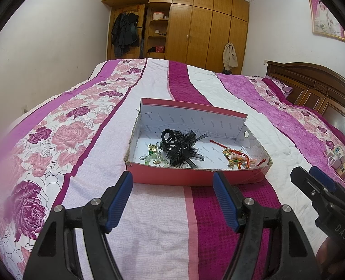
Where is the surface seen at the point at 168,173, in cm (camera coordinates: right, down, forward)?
(-0.5, 4.9, 19.8)

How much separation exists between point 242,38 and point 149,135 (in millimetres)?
3022

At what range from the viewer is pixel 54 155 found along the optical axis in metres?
0.22

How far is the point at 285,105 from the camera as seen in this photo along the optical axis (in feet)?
3.08

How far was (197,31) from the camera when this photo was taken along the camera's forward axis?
1970mm

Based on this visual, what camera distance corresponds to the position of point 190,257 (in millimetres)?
127

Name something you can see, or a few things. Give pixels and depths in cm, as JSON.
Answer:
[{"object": "bed", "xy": [155, 221], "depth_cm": 16.5}, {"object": "pink box", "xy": [196, 175], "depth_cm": 20.3}]

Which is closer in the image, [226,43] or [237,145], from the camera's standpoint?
[237,145]

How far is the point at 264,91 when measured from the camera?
1.15 m

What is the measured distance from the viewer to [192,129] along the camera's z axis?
351 mm

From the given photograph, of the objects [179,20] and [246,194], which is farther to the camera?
[179,20]

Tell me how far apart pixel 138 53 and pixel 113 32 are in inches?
31.77

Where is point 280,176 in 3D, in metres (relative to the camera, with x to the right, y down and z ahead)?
(0.258, 0.087, 0.253)

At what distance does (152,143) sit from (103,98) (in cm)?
33.2

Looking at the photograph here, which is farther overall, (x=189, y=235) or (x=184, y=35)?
(x=184, y=35)

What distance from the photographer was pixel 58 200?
0.483 ft

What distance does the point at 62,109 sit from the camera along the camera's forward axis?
0.40 metres

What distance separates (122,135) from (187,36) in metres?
2.59
